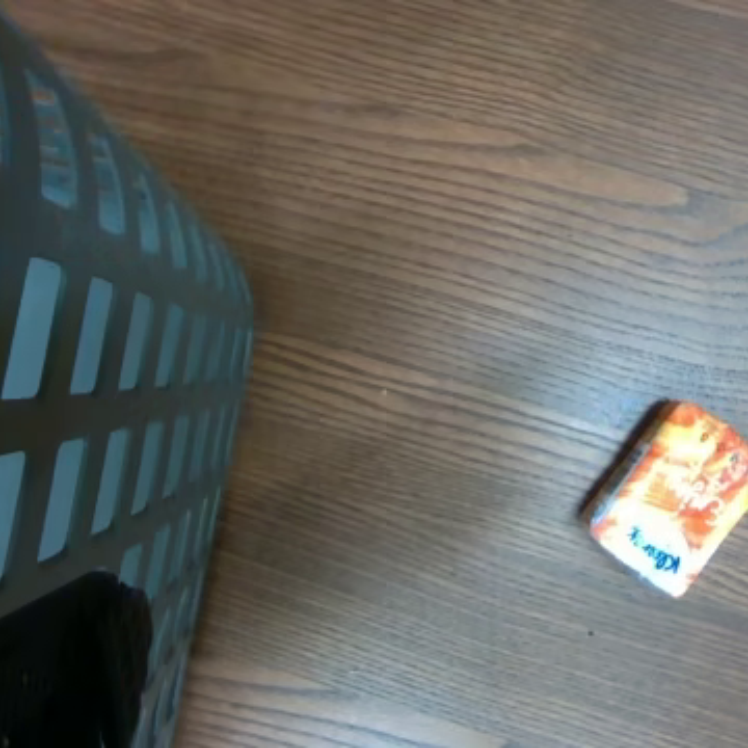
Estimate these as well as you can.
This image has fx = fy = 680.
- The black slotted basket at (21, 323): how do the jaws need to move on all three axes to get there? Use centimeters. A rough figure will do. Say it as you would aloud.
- Left eight centimetres, up three centimetres, forward four centimetres.
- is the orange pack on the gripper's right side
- Yes.
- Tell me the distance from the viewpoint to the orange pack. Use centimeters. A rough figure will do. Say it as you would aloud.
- Thirty centimetres.
